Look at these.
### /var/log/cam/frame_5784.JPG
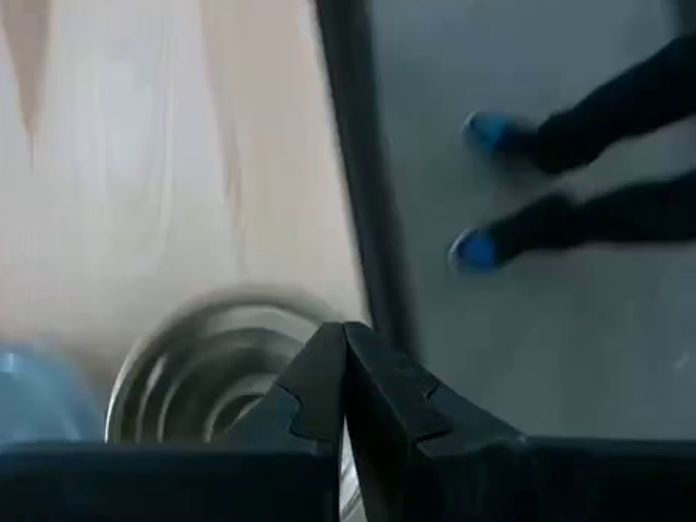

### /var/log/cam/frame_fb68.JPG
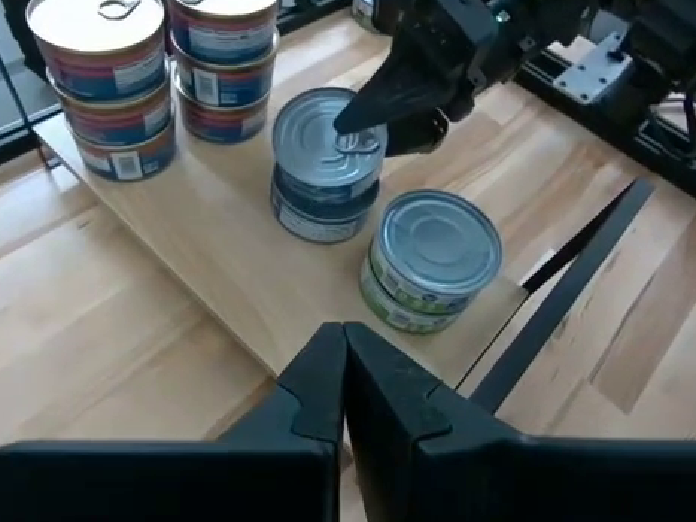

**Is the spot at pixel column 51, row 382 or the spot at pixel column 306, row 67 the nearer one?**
The spot at pixel column 51, row 382.

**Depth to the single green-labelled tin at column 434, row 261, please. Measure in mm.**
326 mm.

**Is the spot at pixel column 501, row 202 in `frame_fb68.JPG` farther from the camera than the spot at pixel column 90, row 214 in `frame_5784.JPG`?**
Yep.

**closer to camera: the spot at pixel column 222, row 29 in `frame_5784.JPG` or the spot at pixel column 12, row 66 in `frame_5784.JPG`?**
The spot at pixel column 12, row 66 in `frame_5784.JPG`.

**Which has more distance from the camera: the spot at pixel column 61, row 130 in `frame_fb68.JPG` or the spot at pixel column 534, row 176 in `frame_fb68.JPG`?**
The spot at pixel column 534, row 176 in `frame_fb68.JPG`.

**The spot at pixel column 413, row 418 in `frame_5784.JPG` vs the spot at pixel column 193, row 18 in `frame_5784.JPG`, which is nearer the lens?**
The spot at pixel column 413, row 418 in `frame_5784.JPG`.

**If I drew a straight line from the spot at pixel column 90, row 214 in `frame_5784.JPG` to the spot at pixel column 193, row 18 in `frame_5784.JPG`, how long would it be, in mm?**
94 mm.

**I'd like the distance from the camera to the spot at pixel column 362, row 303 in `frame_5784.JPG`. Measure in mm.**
212 mm.

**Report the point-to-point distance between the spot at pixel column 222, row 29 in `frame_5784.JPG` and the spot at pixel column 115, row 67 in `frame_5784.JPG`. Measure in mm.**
48 mm.

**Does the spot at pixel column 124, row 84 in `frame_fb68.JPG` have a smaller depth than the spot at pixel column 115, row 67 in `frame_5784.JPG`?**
Nope.

